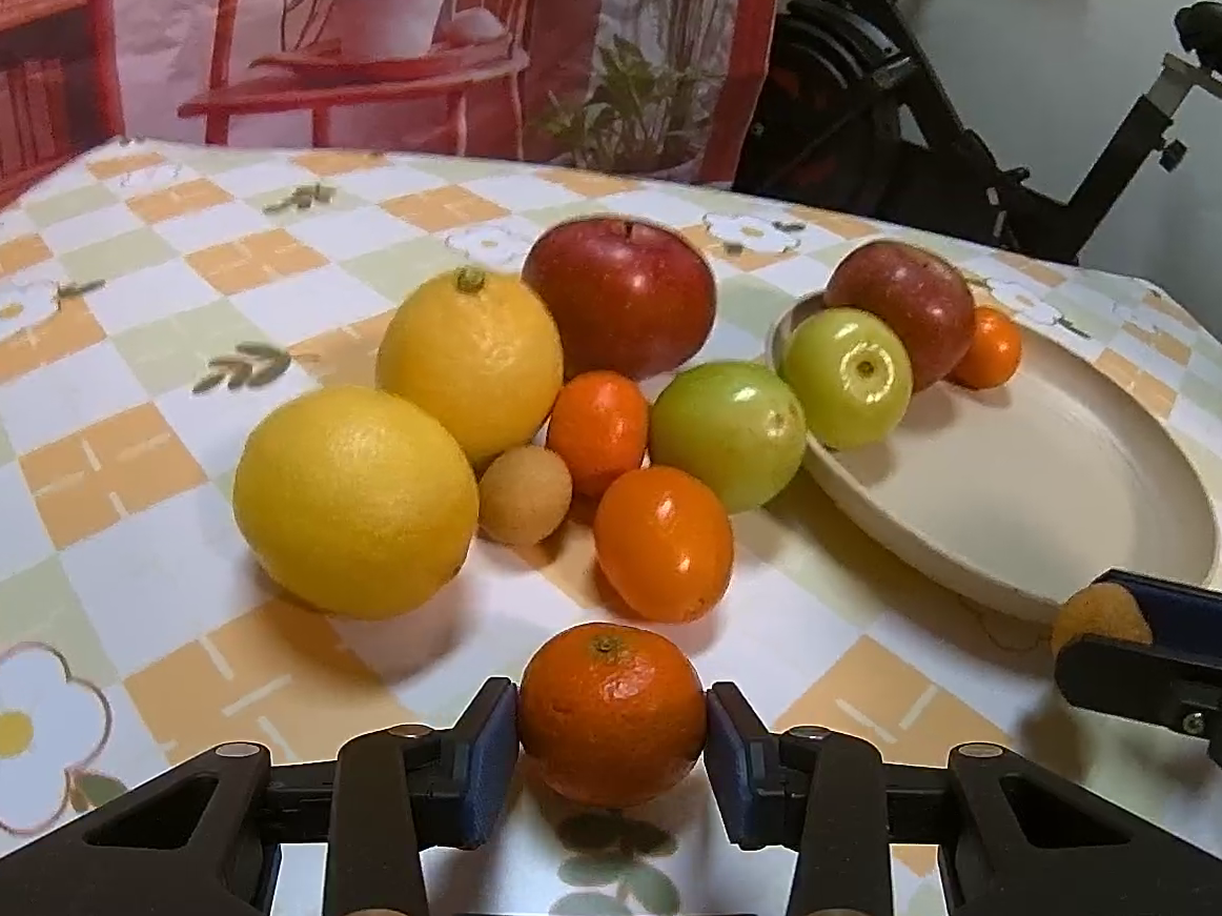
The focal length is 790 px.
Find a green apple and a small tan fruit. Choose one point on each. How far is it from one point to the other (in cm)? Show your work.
Green apple: at (730, 425), depth ≈ 21.5 cm
Small tan fruit: at (526, 487), depth ≈ 20.9 cm
Gap across the image ≈ 5.8 cm
Depth gap = 21.5 − 20.9 = 0.6 cm
Total distance = √(gap across the image² + depth gap²) = √(5.8² + 0.6²) = 5.8 cm
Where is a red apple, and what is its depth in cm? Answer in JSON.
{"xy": [899, 283], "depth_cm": 26.7}
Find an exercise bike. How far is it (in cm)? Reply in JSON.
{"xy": [847, 64], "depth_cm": 114.9}
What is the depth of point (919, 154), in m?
1.167
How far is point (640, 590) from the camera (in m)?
0.194
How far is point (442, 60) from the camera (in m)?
0.813
